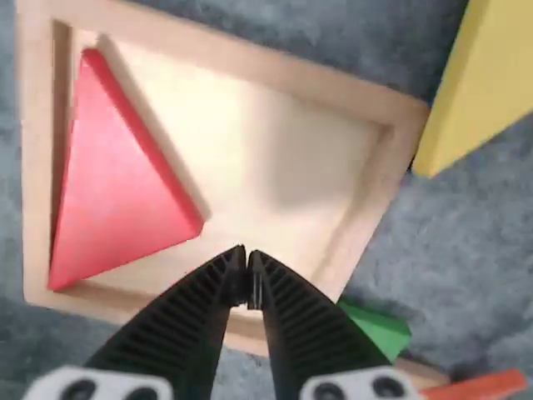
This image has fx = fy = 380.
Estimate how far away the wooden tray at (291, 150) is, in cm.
13.0
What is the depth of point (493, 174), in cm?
13.5
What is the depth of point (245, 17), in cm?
11.5
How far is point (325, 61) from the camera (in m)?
0.119
